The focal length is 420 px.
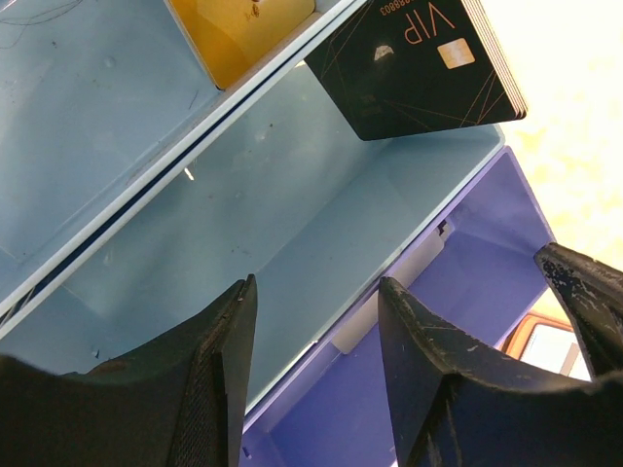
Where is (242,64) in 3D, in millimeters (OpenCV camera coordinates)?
(-26, -65, 161)

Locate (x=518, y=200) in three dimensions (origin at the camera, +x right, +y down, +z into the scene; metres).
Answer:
(0.088, -0.014, 0.177)

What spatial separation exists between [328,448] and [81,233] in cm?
14.7

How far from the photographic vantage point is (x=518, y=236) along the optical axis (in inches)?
7.87

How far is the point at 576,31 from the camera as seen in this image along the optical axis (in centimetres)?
25.5

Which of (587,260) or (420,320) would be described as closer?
(420,320)

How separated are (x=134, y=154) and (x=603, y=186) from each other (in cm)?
30.9

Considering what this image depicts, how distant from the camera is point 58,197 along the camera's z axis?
0.544 feet

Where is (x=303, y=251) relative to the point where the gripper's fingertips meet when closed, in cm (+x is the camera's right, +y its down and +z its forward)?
(-0.5, -1.1, 4.2)

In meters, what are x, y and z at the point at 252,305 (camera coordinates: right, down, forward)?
(-0.019, 0.023, 0.136)

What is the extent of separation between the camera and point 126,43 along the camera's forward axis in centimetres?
16.0

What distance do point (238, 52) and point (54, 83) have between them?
69 millimetres

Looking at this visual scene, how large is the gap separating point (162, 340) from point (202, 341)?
0.010m

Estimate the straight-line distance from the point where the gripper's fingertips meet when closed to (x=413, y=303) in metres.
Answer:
0.042

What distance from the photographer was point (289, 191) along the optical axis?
201 mm

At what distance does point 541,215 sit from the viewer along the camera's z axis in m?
0.175

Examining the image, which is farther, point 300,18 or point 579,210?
point 579,210

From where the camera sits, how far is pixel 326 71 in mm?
184

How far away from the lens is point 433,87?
14.8 centimetres

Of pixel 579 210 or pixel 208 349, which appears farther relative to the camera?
pixel 579 210

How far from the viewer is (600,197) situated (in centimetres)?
30.0

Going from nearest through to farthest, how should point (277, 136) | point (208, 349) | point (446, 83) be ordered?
point (208, 349), point (446, 83), point (277, 136)

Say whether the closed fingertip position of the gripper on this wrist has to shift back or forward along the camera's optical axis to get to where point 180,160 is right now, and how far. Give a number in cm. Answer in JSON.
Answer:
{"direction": "back", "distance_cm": 3.6}

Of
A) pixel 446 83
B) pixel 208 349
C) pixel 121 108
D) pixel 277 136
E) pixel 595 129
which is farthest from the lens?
pixel 595 129

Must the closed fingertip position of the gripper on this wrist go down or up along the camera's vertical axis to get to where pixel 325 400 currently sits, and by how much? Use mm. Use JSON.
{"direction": "down", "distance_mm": 66}

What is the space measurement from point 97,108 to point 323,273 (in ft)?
0.356

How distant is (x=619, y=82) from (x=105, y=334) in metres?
0.346
